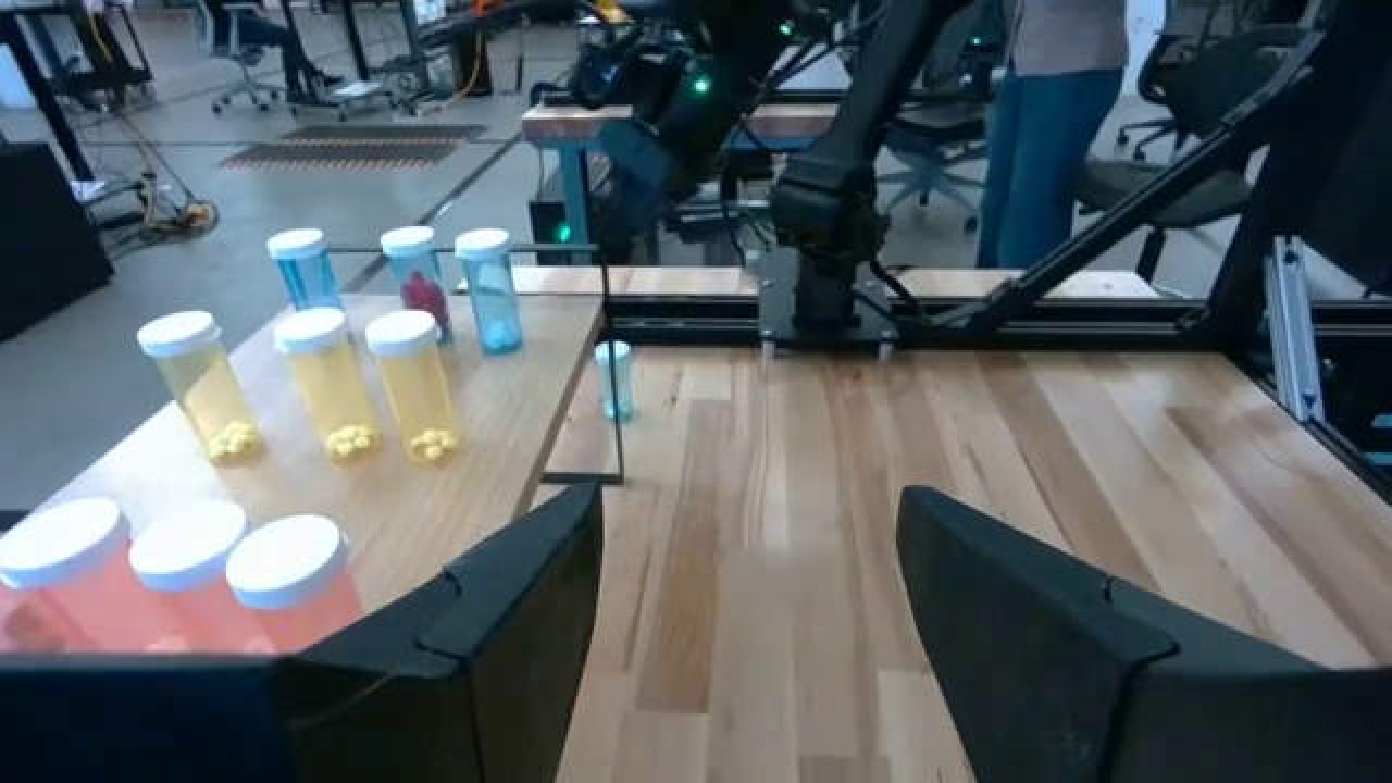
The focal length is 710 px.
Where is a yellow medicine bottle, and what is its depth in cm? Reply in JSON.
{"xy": [312, 329], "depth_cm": 27.8}
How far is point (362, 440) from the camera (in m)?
0.31
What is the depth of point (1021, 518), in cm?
46.6
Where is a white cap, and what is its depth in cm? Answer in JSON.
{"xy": [66, 540], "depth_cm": 18.1}
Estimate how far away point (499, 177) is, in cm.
379.5
